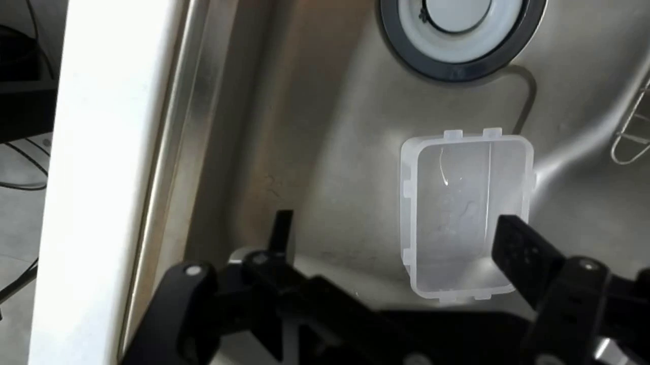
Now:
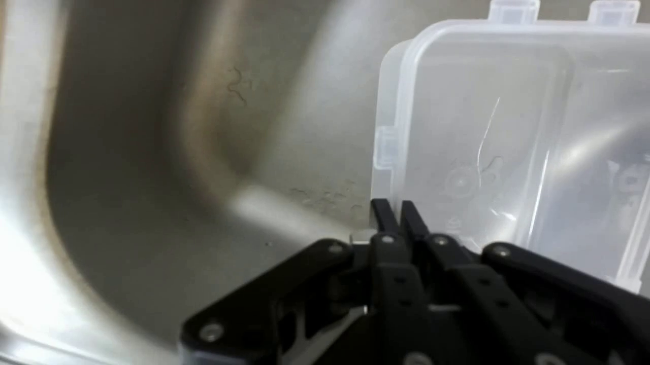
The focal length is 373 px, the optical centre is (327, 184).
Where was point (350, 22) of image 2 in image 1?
[343, 132]
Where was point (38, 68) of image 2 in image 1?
[185, 209]
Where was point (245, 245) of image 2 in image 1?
hidden
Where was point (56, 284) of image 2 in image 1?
hidden
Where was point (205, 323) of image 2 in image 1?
on the gripper
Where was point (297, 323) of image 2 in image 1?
on the gripper
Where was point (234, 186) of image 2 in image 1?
hidden
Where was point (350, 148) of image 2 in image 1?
[359, 216]
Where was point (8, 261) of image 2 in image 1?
hidden
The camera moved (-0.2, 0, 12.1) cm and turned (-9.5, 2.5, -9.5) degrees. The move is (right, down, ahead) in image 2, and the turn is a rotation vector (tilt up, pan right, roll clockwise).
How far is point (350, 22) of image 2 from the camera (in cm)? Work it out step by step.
Match in image 1: (343, 132)
Lens distortion: small
Without the rotation = (343, 132) rotated by (9.5, -2.5, 9.5) degrees = (341, 69)
Parallax in y = 69 − 22 = 47 px
Pixels from centre = 69 − 184 = -115 px
Depth = (focal length × move down − pixels from centre × move ahead) / parallax = (373 × 0 − (-115) × 12.1) / 47 = (0 − (-1391.5)) / 47 = 1391.5 / 47 = 29.6 cm
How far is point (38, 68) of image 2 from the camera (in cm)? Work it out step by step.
Match in image 1: (185, 209)
Lens distortion: small
Without the rotation = (185, 209) rotated by (9.5, -2.5, 9.5) degrees = (168, 121)
Parallax in x = 168 − 38 = 130 px
Pixels from centre = 168 − 327 = -159 px
Depth = (focal length × move right − pixels from centre × move ahead) / parallax = (373 × (-0.2) − (-159) × 12.1) / 130 = (-74.6 − (-1923.9)) / 130 = 1849.3 / 130 = 14.2 cm
